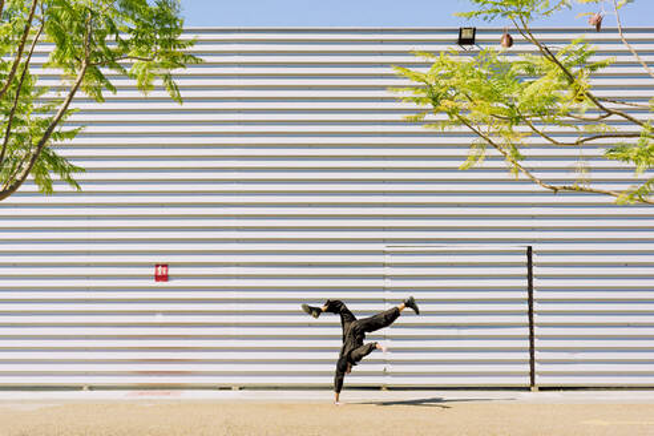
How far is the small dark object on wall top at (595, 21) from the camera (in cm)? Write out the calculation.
Edge pixels: (596, 13), (596, 31)
Physical size ≈ 24.3 cm
Size in the image = 31 - 13 = 18 px
Focal length ≈ 640 px
Distance = focal length * physical size / size in the image = 640 * 24.3 / 18 = 864.0 cm
